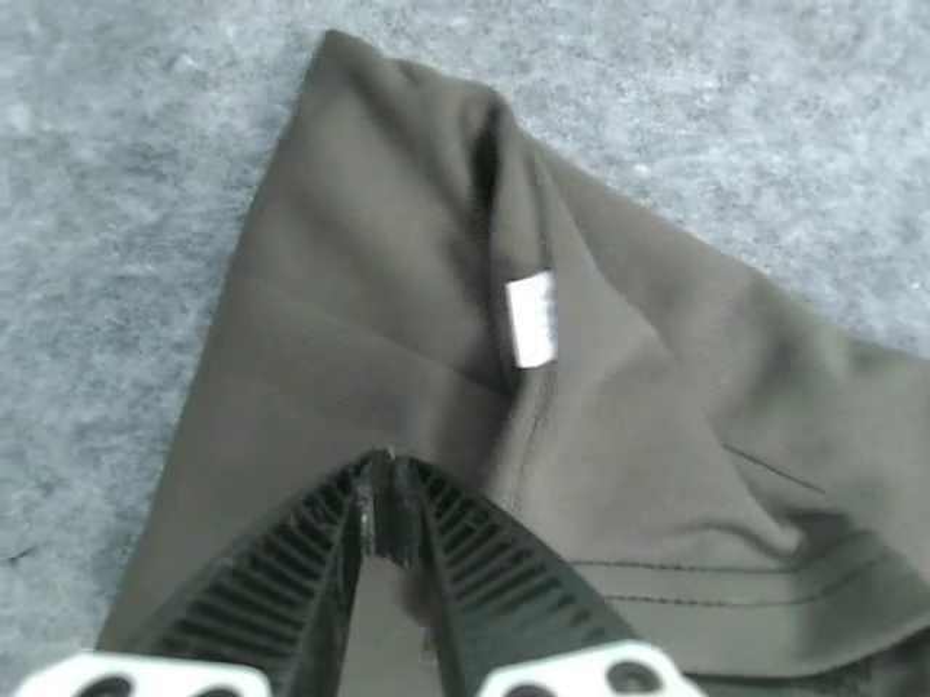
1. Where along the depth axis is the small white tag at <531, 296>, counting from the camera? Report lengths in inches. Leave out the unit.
5.6
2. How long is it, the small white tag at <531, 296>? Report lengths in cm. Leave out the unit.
1.9
